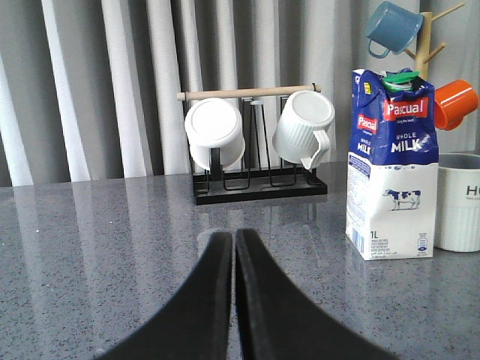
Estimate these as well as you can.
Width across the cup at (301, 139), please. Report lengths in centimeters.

approx. 8.3 centimeters

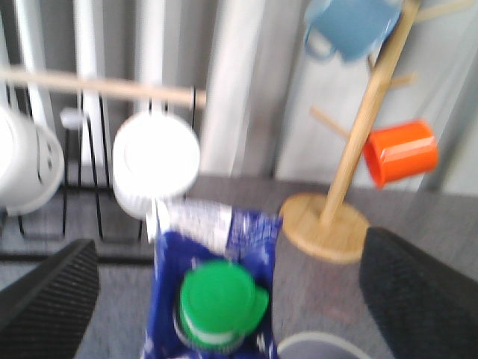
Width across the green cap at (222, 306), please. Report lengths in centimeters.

approx. 3.4 centimeters

